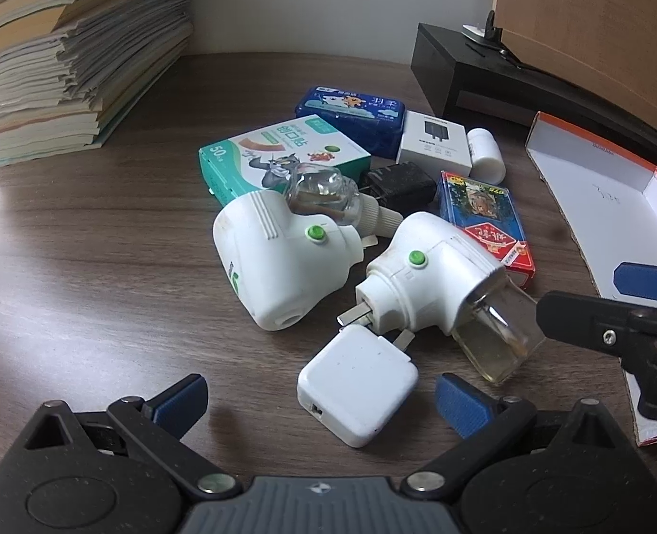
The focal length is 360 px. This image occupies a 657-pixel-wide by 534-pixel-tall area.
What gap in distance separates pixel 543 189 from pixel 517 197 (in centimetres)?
4.7

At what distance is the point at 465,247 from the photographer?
160 mm

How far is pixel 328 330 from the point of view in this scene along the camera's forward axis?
0.596 ft

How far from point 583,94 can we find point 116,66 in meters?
0.529

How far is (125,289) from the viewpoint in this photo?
185 mm

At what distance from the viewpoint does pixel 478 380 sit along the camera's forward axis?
0.554 feet

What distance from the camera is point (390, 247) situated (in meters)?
0.174

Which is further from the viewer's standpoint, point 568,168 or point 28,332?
point 568,168

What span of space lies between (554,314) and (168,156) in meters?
0.292

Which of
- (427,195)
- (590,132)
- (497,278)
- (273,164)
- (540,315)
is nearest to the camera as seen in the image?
(540,315)

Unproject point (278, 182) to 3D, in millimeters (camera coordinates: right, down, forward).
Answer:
(-29, -50, 205)

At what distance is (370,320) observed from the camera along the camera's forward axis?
0.165m

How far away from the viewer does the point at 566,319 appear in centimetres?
10.9

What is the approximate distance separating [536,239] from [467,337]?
0.135 meters

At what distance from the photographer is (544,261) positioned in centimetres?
23.1

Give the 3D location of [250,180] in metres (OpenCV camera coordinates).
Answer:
(-0.046, -0.052, 0.205)

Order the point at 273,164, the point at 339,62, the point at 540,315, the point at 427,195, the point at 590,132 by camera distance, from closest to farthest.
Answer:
the point at 540,315 < the point at 273,164 < the point at 427,195 < the point at 590,132 < the point at 339,62

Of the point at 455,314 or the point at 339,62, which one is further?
the point at 339,62

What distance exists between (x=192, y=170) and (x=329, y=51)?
1.136 ft

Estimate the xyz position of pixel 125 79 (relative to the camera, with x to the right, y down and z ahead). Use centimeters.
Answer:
(-20.6, -19.9, 28.6)

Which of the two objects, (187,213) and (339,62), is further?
(339,62)

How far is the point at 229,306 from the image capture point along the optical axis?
0.607 ft

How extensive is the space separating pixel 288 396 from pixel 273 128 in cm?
18.6
